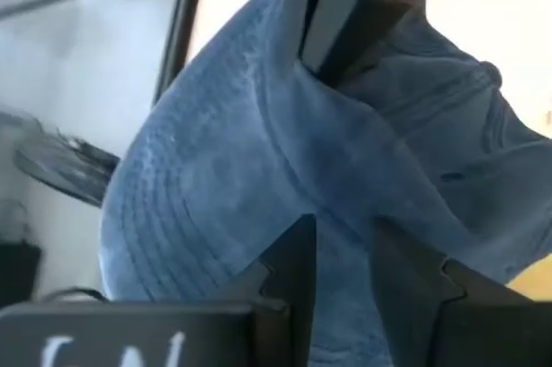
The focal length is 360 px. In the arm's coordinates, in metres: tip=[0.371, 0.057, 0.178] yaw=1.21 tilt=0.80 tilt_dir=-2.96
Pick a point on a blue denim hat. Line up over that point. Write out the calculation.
Blue denim hat: at (264, 148)
Where the gripper would land: (343, 232)
Gap right in the image ≈ -0.017 m
Gap up in the image ≈ 0.025 m
Image right, in the arm's axes = (cos(yaw), sin(yaw)) = (cos(1.21), sin(1.21)) = (0.353, 0.936)
Image up, in the arm's axes = (-sin(yaw), cos(yaw)) = (-0.936, 0.353)
Move = gap right × image right + gap up × image up = -0.017 × (0.353, 0.936) + 0.025 × (-0.936, 0.353) = (-0.029, -0.007) m
New position = tip + move = (0.371, 0.057) + (-0.029, -0.007) = (0.342, 0.050) m
Length of the move = √((-0.029)² + (-0.007)²) = 0.030 m
Lined up to begin with (within 0.02 m)? 0.030 ≥ 0.02, so no
